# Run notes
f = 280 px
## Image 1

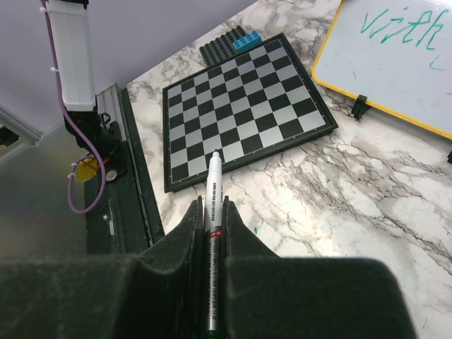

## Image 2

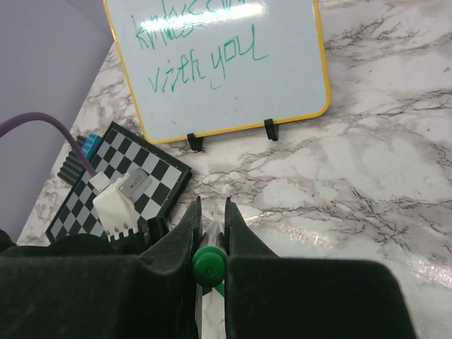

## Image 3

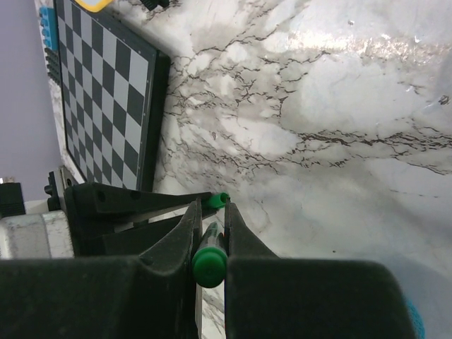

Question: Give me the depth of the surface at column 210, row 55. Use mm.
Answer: around 227 millimeters

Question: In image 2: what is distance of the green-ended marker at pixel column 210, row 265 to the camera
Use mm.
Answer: around 75 millimeters

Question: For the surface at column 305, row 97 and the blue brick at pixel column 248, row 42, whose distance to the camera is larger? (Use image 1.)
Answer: the blue brick at pixel column 248, row 42

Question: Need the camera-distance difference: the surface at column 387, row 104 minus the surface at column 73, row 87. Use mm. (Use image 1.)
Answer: around -102 millimeters

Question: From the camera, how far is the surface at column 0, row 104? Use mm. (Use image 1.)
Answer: around 767 millimeters

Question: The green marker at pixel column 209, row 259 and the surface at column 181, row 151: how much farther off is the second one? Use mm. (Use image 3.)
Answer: around 211 millimeters

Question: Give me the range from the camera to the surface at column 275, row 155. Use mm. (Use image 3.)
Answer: around 201 millimeters

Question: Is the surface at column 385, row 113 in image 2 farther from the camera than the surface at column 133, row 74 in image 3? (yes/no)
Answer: yes

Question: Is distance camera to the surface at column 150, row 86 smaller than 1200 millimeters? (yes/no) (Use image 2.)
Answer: yes

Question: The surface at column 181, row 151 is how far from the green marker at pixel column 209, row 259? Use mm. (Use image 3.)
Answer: around 221 millimeters

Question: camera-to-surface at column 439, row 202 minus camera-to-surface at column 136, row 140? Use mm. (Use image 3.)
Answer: around -185 millimeters

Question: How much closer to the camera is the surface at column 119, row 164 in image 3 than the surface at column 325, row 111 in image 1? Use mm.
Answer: 87 millimeters

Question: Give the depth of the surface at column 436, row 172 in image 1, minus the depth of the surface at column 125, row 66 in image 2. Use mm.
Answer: -144 millimeters

